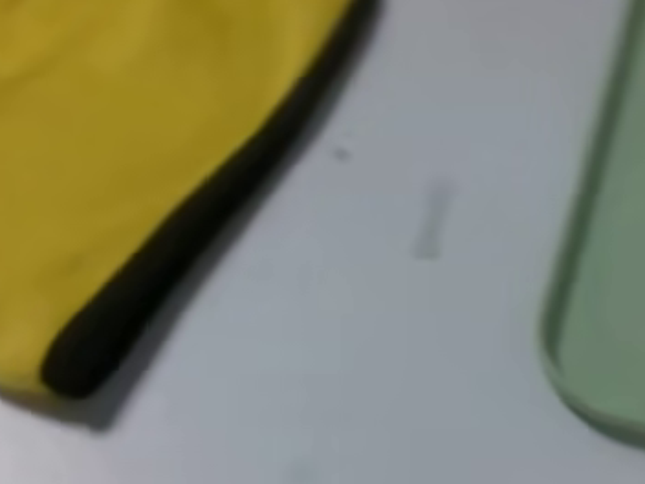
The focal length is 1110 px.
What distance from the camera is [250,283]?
1.427 feet

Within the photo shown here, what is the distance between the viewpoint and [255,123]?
18.11 inches

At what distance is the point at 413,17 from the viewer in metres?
0.508

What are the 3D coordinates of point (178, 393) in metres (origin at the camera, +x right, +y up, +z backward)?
(-0.053, -0.056, -0.410)

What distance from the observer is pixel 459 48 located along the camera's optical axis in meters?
0.496

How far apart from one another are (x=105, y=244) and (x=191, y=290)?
0.037 m

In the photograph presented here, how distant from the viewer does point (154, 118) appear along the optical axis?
1.519 feet

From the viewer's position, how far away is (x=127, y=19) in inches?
19.46

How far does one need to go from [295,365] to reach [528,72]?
6.75 inches

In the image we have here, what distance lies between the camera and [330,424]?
39.8 cm

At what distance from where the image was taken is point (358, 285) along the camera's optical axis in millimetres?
431

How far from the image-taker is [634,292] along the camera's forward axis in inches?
16.52

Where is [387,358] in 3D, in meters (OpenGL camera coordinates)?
(0.024, -0.043, -0.412)

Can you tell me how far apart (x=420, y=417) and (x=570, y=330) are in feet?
0.217

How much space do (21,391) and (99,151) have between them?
0.101m

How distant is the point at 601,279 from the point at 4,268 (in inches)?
8.83

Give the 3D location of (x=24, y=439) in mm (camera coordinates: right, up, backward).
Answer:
(-107, -71, -403)

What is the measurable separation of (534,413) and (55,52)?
25.2 cm
